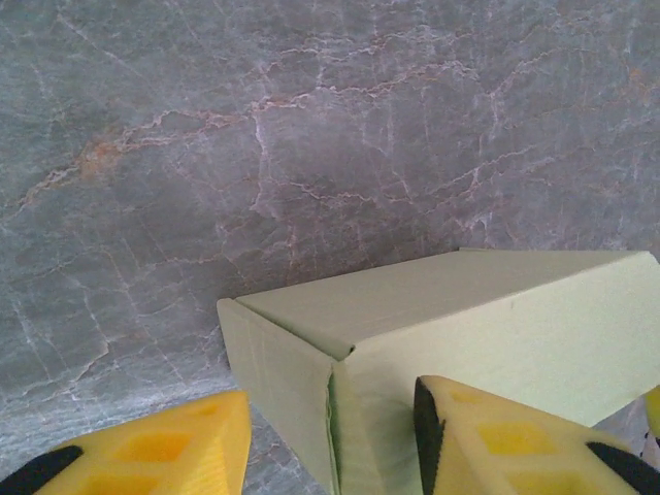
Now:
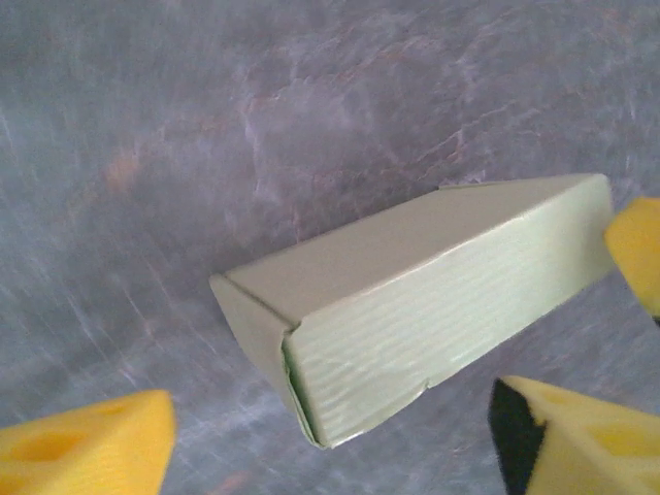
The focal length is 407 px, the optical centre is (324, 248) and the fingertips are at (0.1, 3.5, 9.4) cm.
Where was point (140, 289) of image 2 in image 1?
[103, 298]
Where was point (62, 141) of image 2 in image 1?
[33, 118]
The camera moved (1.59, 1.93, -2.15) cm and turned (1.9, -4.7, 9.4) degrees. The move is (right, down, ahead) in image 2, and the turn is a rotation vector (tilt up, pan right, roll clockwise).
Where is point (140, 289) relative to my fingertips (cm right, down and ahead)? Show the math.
Same point in image 1: (103, 298)
Lens distortion: small
Corrected for the turn = (103, 298) rotated by (-1.9, 4.7, -9.4) degrees = (155, 341)
Disparity in y = 341 - 289 = 52 px
Pixels from centre = 341 - 248 = 93 px
Depth = (focal length · move down - pixels from centre · move ahead) / disparity = (407 · 1.93 - 93 · (-2.15)) / 52 = (785.51 - (-199.95)) / 52 = 985.46 / 52 = 19.0 cm
Right of the camera = (x - centre x) · depth / focal length = (140 - 324) · 19.0 / 407 = -8.6 cm
Down from the camera = (y - centre y) · depth / focal length = (289 - 248) · 19.0 / 407 = 1.9 cm
From the fingertips = (right, down, depth) - fingertips = (-8.6, 1.9, 19.0) - (0.1, 3.5, 9.4) = (-8.7, -1.6, 9.6) cm
Between the fingers? no
